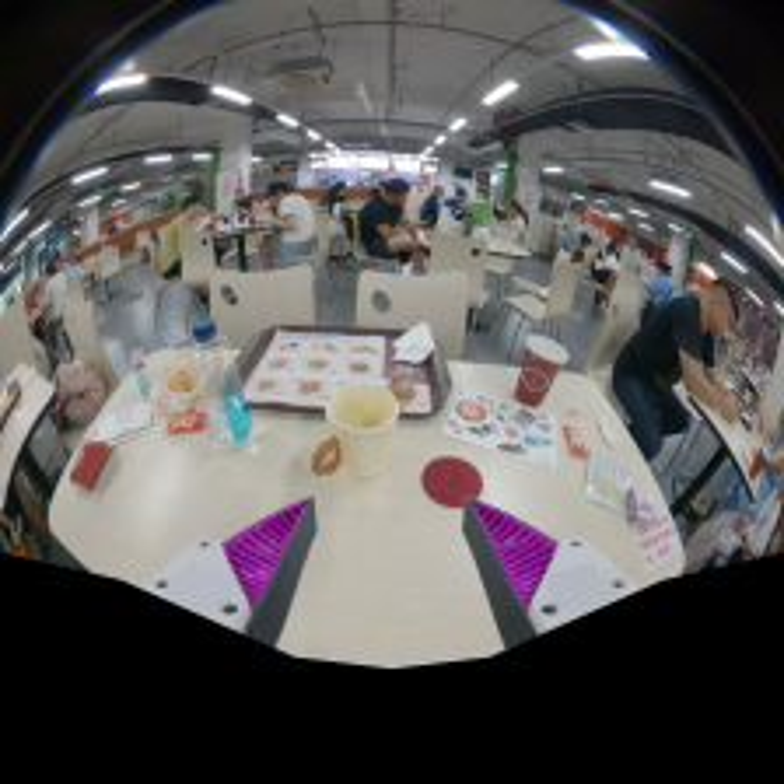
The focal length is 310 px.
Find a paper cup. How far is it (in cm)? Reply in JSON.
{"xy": [365, 414], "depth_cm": 43.4}
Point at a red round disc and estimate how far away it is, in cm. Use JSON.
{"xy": [446, 481], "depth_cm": 42.4}
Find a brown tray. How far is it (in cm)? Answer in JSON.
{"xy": [435, 369], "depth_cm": 60.0}
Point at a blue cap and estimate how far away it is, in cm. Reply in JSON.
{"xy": [204, 330], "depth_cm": 32.0}
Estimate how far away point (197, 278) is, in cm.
172.1
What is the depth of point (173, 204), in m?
4.482
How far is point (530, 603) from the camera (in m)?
0.063
